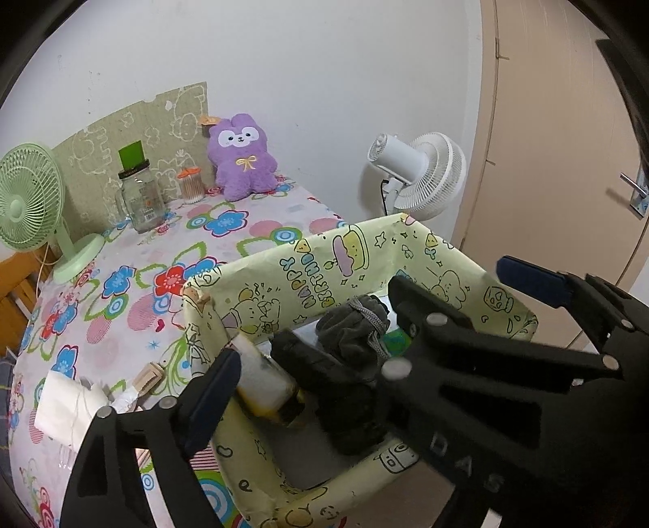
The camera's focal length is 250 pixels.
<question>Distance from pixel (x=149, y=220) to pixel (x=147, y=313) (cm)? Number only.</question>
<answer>25.9</answer>
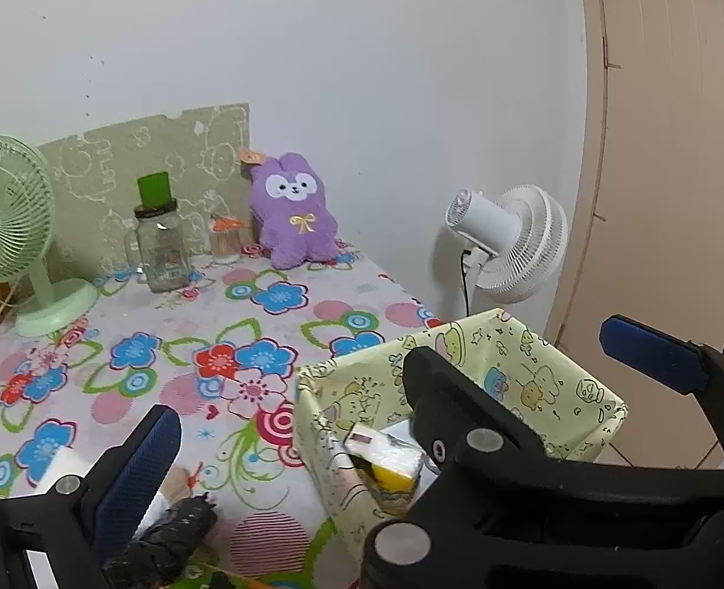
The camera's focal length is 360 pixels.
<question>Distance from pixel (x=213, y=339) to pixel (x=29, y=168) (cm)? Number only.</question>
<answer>35.1</answer>
